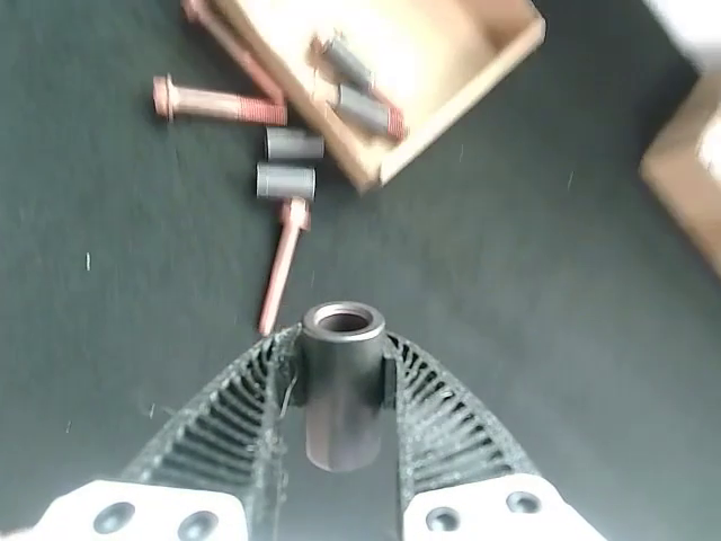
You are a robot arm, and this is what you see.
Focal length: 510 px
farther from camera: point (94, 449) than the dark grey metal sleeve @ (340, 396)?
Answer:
Yes.
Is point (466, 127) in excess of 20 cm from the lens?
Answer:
Yes.
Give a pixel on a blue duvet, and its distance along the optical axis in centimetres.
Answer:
No blue duvet visible.
